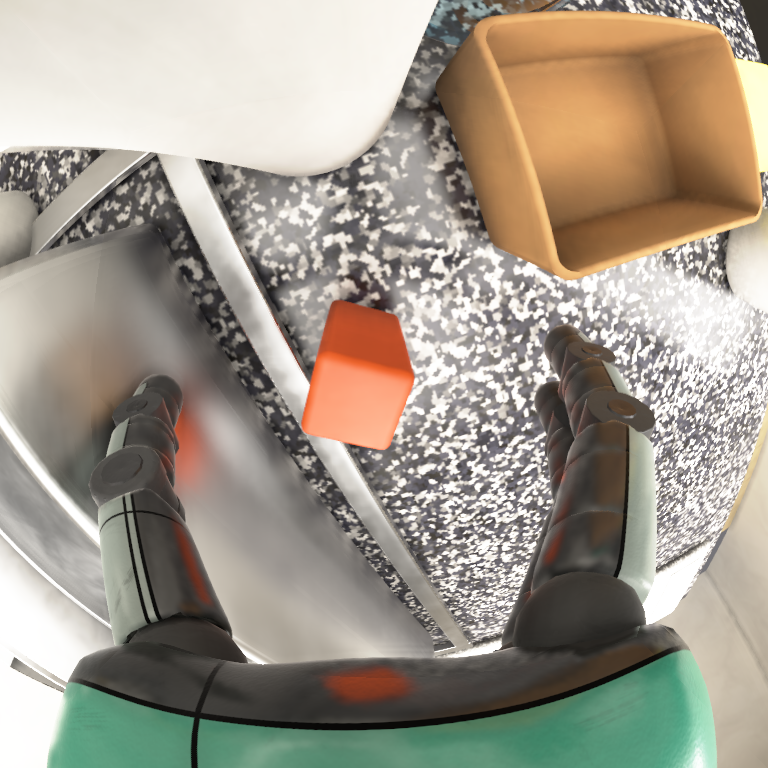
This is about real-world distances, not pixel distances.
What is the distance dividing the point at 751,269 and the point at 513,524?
282 mm

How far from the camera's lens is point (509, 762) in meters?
0.017

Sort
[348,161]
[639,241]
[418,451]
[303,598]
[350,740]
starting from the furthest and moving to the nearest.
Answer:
[418,451] → [303,598] → [348,161] → [639,241] → [350,740]

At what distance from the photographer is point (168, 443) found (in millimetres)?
94

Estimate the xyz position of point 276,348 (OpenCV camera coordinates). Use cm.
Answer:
(-5.8, -1.9, 19.5)

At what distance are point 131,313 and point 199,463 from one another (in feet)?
0.233

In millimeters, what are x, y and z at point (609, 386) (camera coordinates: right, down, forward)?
(56, 1, 81)

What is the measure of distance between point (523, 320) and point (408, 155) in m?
0.113

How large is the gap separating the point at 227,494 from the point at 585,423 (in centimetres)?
15.0

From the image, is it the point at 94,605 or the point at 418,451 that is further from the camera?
the point at 94,605

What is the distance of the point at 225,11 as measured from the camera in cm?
1.6

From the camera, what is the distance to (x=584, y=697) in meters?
0.022

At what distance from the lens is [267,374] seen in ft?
0.707

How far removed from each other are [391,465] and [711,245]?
0.944 feet

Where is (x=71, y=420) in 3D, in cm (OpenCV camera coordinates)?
(-9.7, 1.1, 8.7)

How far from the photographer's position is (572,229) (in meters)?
0.164

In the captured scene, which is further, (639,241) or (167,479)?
(639,241)

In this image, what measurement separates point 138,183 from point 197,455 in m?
0.152

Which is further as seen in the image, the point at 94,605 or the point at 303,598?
the point at 94,605

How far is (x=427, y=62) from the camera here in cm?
13.7

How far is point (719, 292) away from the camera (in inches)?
7.89

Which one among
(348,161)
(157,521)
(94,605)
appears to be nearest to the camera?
(157,521)

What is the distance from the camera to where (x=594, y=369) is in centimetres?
8.9
